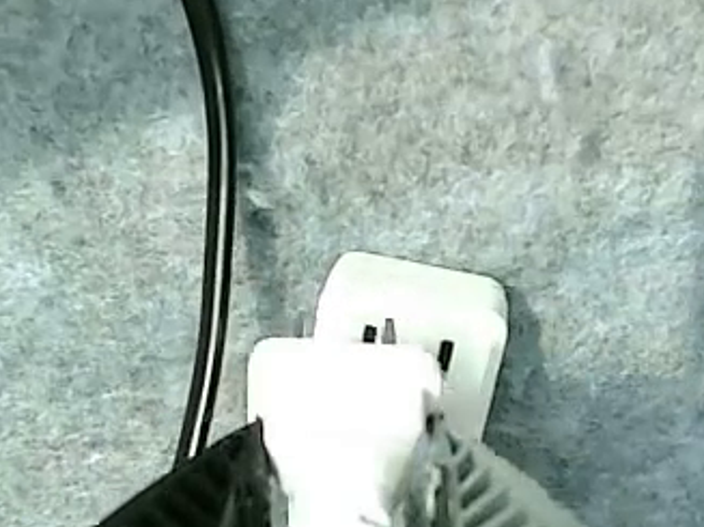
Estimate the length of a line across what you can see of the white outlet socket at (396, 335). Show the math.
True size ≈ 3.1 cm
Opposite edges: (318, 316), (500, 362)
Size in pixels = sqrt((500 - 318)^2 + (362 - 316)^2) = 188 px
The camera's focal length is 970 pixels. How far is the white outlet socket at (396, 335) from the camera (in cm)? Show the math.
Depth = focal length * true size / size in pixels = 970 * 3.1 / 188 = 16.0 cm
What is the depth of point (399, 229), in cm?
16.4
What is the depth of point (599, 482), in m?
0.181
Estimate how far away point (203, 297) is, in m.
0.166
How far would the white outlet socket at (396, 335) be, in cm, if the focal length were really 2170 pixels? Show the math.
Depth = focal length * true size / size in pixels = 2170 * 3.1 / 188 = 35.8 cm
